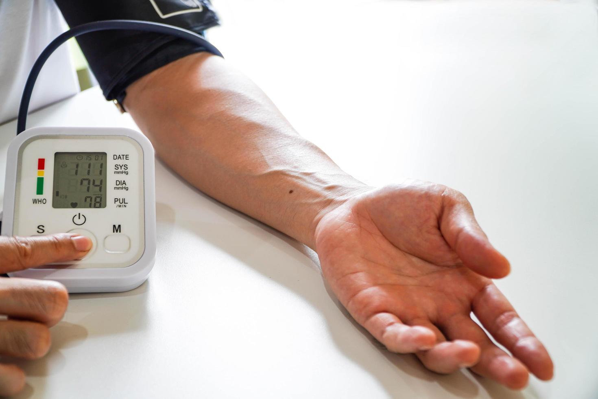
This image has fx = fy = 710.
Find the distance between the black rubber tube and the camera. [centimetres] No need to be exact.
Around 58 centimeters.

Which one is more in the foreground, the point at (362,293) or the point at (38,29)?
Looks like the point at (362,293).

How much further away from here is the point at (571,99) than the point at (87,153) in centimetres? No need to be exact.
Roughly 25 centimeters.

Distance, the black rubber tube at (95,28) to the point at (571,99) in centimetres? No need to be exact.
About 50 centimeters.

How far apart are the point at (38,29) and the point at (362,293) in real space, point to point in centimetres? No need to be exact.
Straight line: 45 centimeters.

